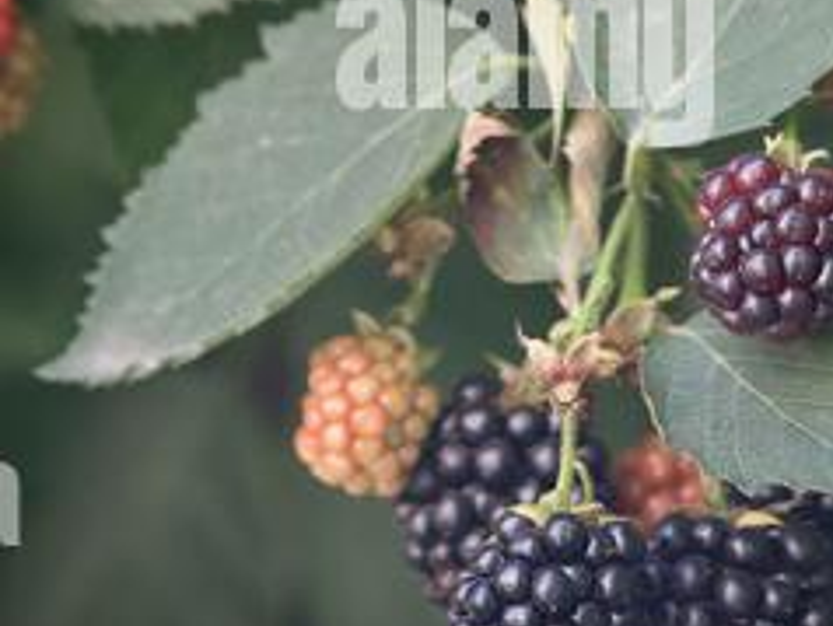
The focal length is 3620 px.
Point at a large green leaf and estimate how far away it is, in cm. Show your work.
Location: (260, 201)
Edges: (57, 379), (449, 26)
Apparent size = √((449 − 57)² + (379 − 26)²) = 528 px
Physical size ≈ 5.2 cm
Distance from the camera = focal length × physical size / apparent size = 3620 × 5.2 / 528 = 35.7 cm
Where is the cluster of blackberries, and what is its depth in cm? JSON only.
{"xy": [638, 582], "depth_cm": 33.3}
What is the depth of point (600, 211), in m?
0.35
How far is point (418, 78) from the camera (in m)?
0.36
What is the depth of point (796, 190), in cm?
33.0
